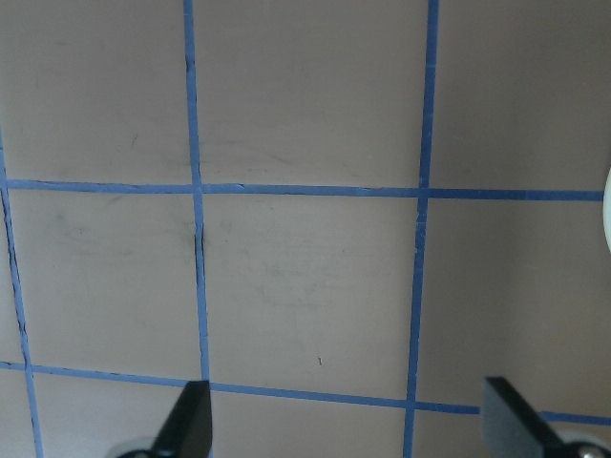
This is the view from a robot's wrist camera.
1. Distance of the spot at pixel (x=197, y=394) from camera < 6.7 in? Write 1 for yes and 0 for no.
1
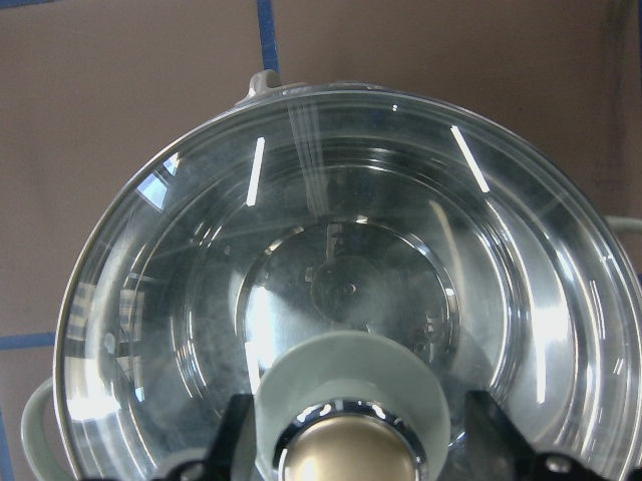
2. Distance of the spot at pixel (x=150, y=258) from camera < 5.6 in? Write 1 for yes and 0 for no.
0
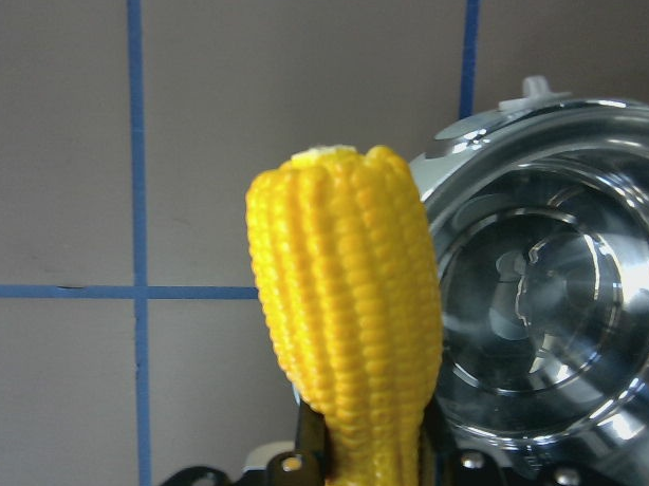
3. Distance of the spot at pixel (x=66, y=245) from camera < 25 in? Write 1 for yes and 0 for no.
1
